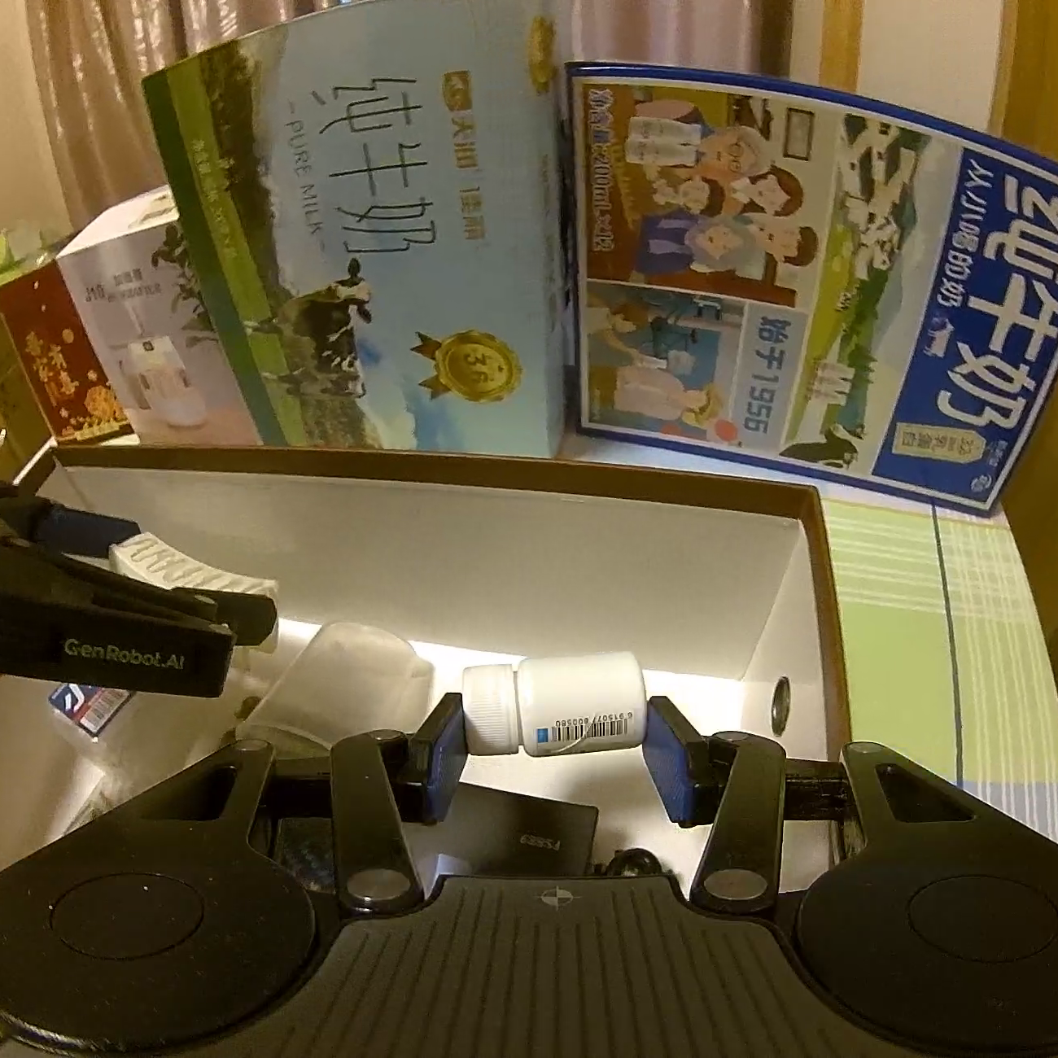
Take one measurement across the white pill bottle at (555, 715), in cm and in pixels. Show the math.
Actual size ≈ 2.2 cm
Edge pixels: (551, 658), (559, 754)
Size in the image = √((559 − 551)² + (754 − 658)²) = 96 px
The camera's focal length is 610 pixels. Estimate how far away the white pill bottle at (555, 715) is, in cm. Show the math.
Distance from the camera = focal length × actual size ÷ size in the image = 610 × 2.2 ÷ 96 = 14.0 cm
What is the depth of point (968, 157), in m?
0.180
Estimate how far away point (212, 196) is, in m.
0.235
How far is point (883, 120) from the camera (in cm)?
18.6
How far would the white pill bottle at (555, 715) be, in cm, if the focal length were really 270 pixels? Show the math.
Distance from the camera = focal length × actual size ÷ size in the image = 270 × 2.2 ÷ 96 = 6.2 cm
